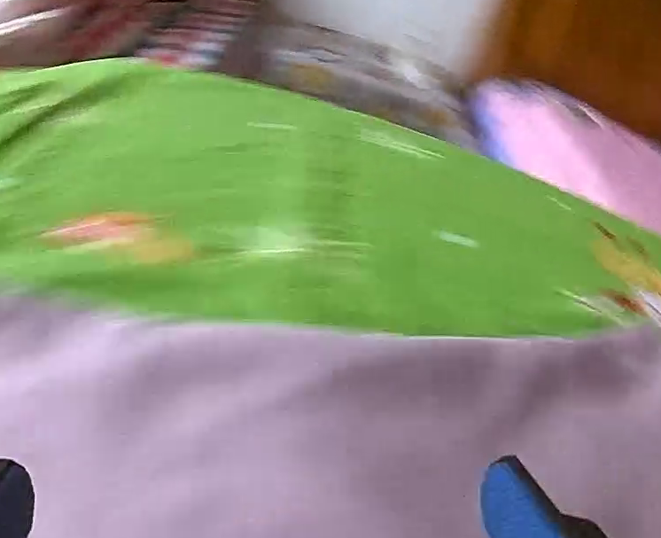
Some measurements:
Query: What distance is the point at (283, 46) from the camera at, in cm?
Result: 116.3 cm
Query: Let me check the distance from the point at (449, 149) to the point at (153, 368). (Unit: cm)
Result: 34.4 cm
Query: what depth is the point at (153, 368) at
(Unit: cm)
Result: 18.6 cm
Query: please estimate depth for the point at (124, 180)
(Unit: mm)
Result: 280 mm
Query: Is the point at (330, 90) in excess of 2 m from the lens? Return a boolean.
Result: false
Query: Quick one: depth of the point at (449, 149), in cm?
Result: 45.5 cm
